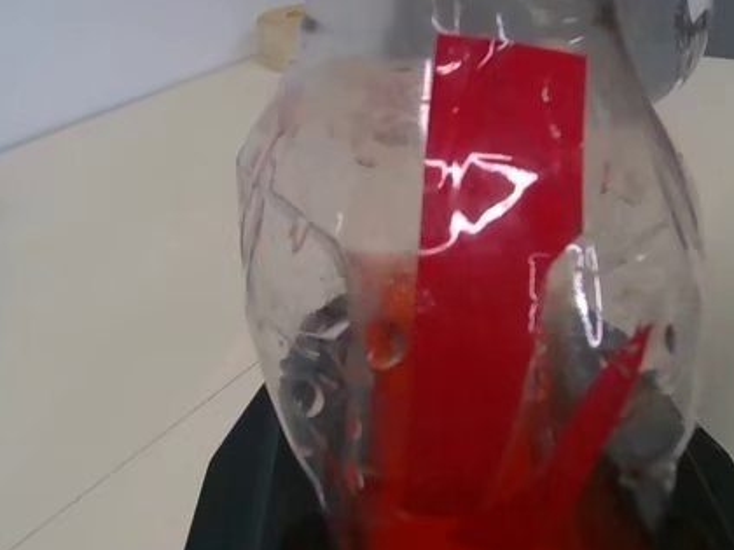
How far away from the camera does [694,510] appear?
6.4cm

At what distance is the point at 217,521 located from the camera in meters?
0.062

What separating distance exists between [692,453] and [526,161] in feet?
0.115

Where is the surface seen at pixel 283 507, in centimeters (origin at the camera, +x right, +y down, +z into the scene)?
(-0.7, 2.1, 6.2)

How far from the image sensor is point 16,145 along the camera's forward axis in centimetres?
59.1

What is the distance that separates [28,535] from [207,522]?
0.728ft

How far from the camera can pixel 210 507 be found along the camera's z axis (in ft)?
0.209

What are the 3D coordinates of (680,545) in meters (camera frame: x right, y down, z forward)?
(0.030, 0.026, 0.064)

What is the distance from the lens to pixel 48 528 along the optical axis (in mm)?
247

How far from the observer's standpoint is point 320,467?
0.208 ft

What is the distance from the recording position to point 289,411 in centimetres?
6.6

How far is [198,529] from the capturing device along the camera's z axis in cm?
6.2

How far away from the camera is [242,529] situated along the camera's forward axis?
2.39 inches

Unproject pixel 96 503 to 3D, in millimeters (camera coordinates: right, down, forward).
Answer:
(-98, 83, 254)
